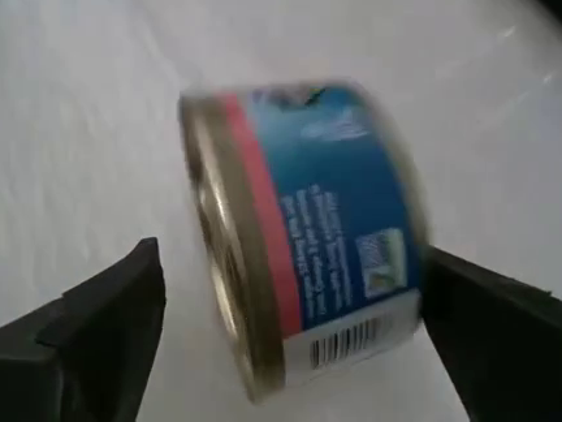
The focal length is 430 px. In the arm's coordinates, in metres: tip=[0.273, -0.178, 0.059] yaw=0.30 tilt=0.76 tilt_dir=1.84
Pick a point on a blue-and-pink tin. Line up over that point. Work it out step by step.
Blue-and-pink tin: at (301, 235)
Spot straight below the gripper: (292, 262)
Offset right in the picture ≈ -0.003 m
Offset up in the picture ≈ -0.001 m
Picture right, in the arm's axes = (cos(yaw), sin(yaw)) = (cos(0.30), sin(0.30)) = (0.955, 0.296)
Picture up, in the arm's axes = (-sin(yaw), cos(yaw)) = (-0.296, 0.955)
Move = offset right * picture right + offset up * picture up = -0.003 * (0.955, 0.296) + (-0.001) * (-0.296, 0.955) = (-0.003, -0.002) m
Goal = tip + move = (0.273, -0.178) + (-0.003, -0.002) = (0.270, -0.180) m
Distance to move = sqrt((-0.003)^2 + (-0.002)^2) = 0.004 m
Lined up already (within 0.02 m)? 0.004 < 0.02, so yes
